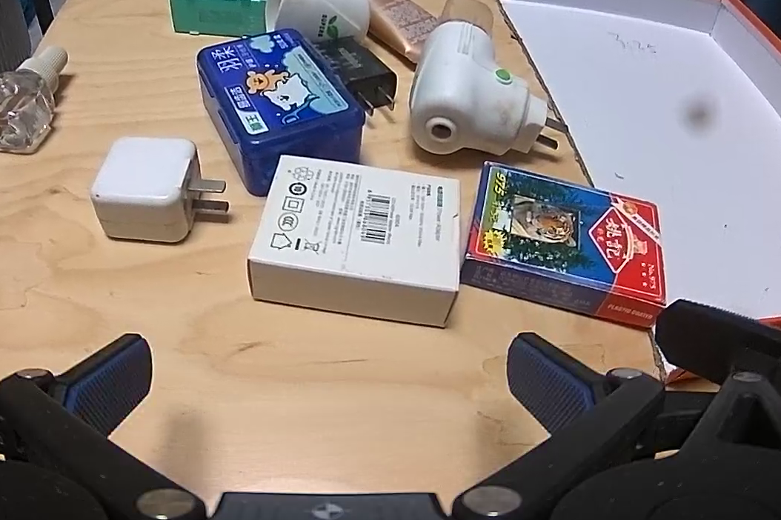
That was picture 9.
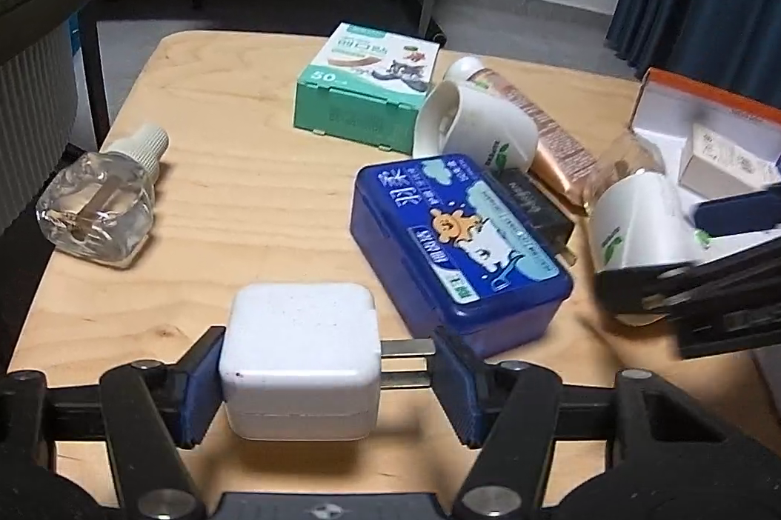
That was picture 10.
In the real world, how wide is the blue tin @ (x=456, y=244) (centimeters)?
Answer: 6.6 cm.
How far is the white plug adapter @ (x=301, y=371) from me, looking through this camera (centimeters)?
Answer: 12.6 cm.
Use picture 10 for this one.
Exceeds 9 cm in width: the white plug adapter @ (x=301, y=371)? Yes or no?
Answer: No.
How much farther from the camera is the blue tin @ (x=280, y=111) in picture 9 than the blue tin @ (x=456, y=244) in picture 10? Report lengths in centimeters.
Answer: 4.0 cm.
